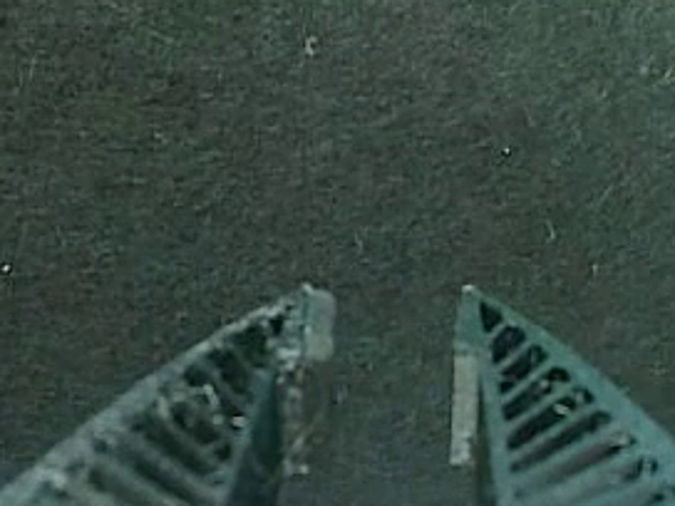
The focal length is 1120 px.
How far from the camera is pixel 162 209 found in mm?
256

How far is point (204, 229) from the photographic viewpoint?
25.7 cm

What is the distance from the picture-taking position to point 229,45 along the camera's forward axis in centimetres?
25.1

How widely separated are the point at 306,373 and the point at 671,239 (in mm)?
156

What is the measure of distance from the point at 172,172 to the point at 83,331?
0.041 metres

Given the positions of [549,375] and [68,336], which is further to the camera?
[68,336]

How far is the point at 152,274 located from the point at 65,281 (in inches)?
0.77

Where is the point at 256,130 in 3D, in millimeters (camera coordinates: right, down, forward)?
(-18, -28, 254)

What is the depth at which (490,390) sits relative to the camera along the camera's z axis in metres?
0.116

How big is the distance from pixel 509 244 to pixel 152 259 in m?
0.081

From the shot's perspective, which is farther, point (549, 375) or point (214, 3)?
point (214, 3)

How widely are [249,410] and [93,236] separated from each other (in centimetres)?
15.0

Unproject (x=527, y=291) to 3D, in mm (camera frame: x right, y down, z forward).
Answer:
(44, 9, 259)

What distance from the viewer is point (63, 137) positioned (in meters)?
0.253

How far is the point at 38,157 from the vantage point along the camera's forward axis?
25.4cm

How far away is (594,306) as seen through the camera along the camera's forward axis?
260 mm

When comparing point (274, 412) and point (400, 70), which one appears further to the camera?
point (400, 70)

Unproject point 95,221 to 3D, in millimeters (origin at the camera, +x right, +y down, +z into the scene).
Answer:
(-55, -7, 256)

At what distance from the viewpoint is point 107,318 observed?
0.850ft

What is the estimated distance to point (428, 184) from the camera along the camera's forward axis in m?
0.256
